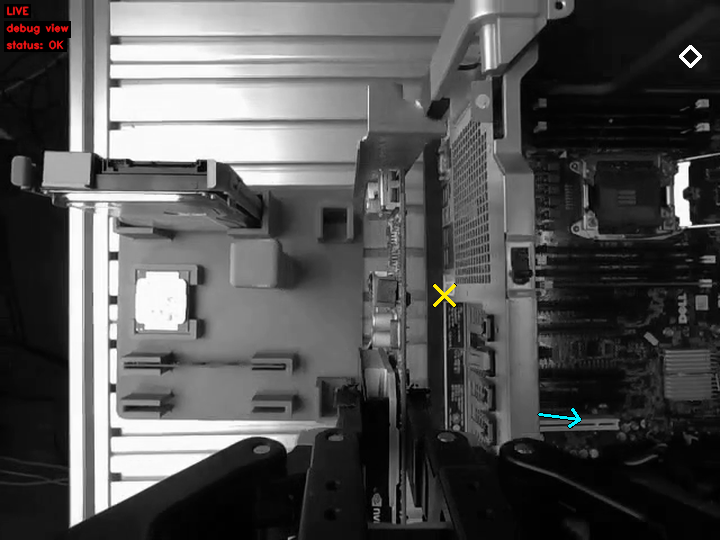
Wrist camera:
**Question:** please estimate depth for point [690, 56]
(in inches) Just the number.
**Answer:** 13.0

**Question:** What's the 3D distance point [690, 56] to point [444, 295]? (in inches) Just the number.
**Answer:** 10.2

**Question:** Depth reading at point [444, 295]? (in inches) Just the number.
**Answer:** 15.0

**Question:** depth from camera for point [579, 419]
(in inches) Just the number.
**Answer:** 14.7

